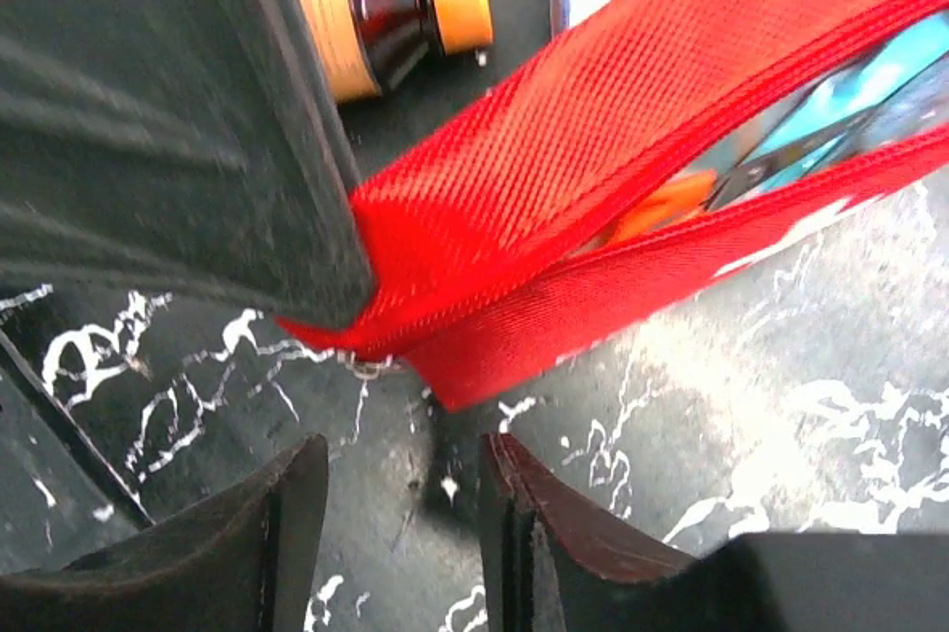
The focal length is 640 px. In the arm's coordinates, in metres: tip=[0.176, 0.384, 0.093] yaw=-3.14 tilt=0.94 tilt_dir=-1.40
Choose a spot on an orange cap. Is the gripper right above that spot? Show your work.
Orange cap: at (464, 37)
Going straight down, the gripper lands at: (453, 430)
Error right in the image ≈ 0.008 m
Error up in the image ≈ 0.124 m
Image right, in the arm's axes = (cos(yaw), sin(yaw)) = (cos(-3.14), sin(-3.14)) = (-1.000, -0.002)
Image up, in the arm's axes = (-sin(yaw), cos(yaw)) = (0.002, -1.000)
Move = error right × image right + error up × image up = 0.008 × (-1.000, -0.002) + 0.124 × (0.002, -1.000) = (-0.008, -0.124) m
Goal = tip + move = (0.176, 0.384) + (-0.008, -0.124) = (0.168, 0.260) m
Distance to move = √((-0.008)² + (-0.124)²) = 0.124 m
Lined up (within 0.02 m)? 0.124 ≥ 0.02, so no
